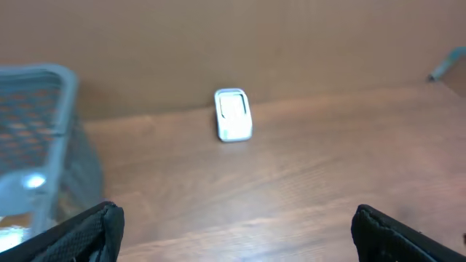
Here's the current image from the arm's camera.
How far does the camera sit from the grey basket located at x=51, y=173? 28.6 cm.
Sideways distance, fingertips to the grey basket located at x=51, y=173? 22.3 cm to the left.
